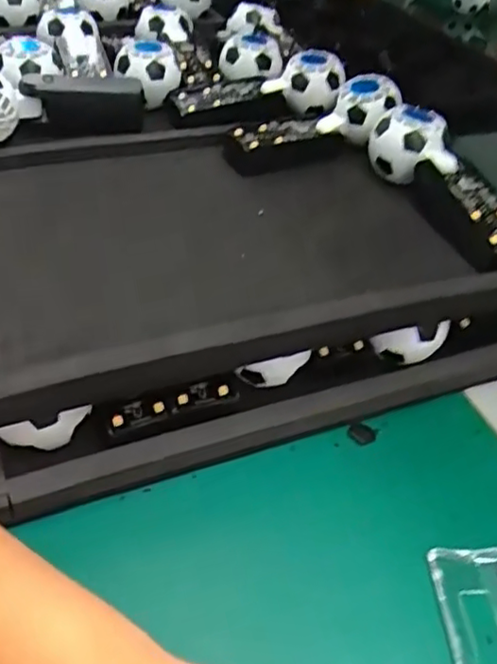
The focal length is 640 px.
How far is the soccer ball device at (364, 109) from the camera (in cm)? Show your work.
Opposite edges: (376, 73), (322, 134)
Real size: about 7.4 cm
Apparent size = sqrt((376 - 322)^2 + (134 - 73)^2) = 81 px
Distance from the camera = focal length * real size / apparent size = 640 * 7.4 / 81 = 58.5 cm
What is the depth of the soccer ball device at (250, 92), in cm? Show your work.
Opposite edges: (171, 95), (344, 80)
Real size: about 16.6 cm
Apparent size = sqrt((344 - 171)^2 + (95 - 80)^2) = 174 px
Distance from the camera = focal length * real size / apparent size = 640 * 16.6 / 174 = 61.1 cm
